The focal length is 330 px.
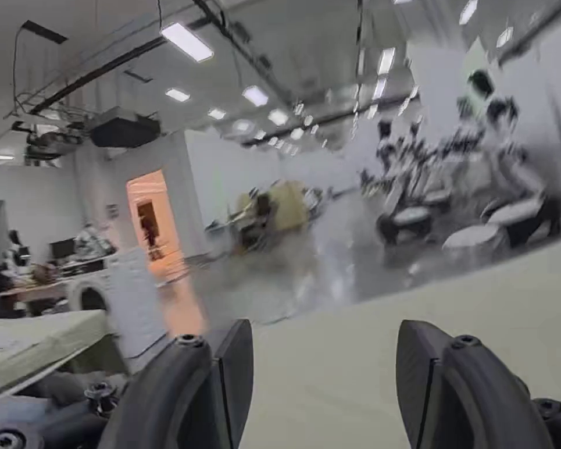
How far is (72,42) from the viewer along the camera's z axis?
541.8 cm

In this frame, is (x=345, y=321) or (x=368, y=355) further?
(x=345, y=321)

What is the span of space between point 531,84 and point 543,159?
3.131 feet

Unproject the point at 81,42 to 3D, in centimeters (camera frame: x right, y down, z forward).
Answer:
(-439.5, -365.2, 554.7)

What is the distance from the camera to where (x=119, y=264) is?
2.534 meters

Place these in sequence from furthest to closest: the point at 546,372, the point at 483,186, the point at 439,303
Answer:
the point at 483,186, the point at 439,303, the point at 546,372

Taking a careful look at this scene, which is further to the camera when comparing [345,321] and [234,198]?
[234,198]

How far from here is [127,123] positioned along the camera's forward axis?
21.102 ft

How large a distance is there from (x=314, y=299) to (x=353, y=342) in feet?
6.992

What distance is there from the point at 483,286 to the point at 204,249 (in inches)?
279.94

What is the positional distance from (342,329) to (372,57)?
8376mm

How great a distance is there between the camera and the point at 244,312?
322.2 centimetres

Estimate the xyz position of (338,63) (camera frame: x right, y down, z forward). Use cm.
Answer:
(147.8, -426.8, 793.8)

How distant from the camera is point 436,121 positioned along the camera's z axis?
5.649m

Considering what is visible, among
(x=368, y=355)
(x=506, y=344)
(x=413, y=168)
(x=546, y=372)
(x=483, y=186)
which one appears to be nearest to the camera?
(x=546, y=372)

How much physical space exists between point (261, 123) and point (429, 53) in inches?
181.22

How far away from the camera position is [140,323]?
2601 mm

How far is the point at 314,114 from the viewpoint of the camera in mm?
8216

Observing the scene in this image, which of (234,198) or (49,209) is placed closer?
(49,209)

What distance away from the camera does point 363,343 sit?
899mm

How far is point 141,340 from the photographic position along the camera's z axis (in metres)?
2.546

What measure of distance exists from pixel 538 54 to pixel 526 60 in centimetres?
28.1

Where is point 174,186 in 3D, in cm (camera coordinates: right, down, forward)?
(-252.6, -85.4, 761.3)
